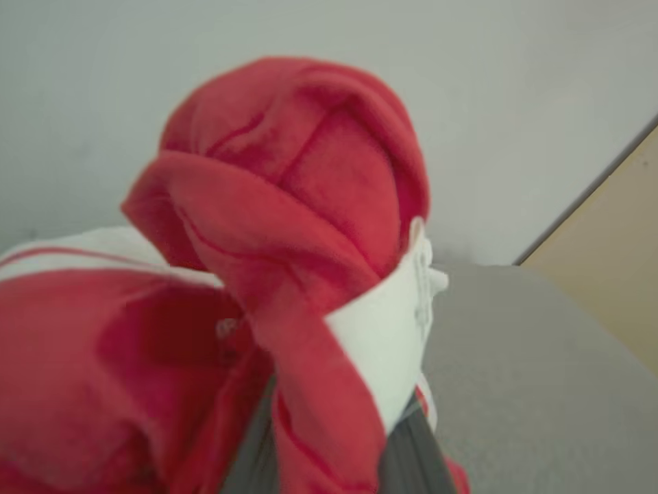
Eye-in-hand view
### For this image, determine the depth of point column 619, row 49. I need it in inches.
19.2 inches.

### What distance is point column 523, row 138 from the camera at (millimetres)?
531 millimetres.

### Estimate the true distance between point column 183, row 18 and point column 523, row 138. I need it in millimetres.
504 millimetres.

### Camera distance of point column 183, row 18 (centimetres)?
24.7 centimetres.

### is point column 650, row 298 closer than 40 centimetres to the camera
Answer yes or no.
No.

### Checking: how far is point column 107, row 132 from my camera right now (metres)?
0.273 metres.

